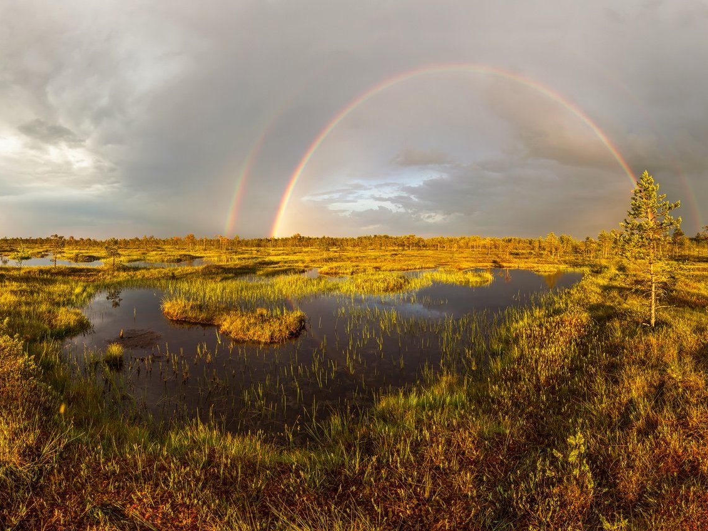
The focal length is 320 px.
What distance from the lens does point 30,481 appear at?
485 cm

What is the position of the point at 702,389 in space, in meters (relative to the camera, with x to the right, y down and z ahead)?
(9.30, 3.39, 9.50)

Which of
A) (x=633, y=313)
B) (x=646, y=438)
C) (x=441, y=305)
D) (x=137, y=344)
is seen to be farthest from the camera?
(x=441, y=305)

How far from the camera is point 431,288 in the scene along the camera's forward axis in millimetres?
38286

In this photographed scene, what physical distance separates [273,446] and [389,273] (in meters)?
38.8

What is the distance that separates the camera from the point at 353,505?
5085 millimetres

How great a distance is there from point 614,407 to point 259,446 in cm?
940

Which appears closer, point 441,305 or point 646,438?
point 646,438

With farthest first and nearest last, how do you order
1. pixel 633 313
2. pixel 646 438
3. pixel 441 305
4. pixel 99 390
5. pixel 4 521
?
pixel 441 305 → pixel 633 313 → pixel 99 390 → pixel 646 438 → pixel 4 521

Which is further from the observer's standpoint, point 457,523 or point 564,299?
point 564,299

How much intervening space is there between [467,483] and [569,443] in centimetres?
238

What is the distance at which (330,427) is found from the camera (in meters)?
9.72

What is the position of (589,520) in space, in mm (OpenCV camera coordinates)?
(3649, 4037, 5359)

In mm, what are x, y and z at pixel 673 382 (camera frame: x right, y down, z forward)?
(9371, 3517, 10356)

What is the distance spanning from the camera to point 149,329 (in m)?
19.4

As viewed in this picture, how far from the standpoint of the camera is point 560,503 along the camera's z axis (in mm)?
5340

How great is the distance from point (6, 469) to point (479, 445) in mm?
9099

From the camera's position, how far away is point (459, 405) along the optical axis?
33.3 ft

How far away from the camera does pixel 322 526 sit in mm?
4605

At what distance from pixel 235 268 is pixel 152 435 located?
1684 inches

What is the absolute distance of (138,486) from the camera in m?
4.90

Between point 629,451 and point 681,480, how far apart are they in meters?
0.73

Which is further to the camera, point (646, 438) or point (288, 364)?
point (288, 364)
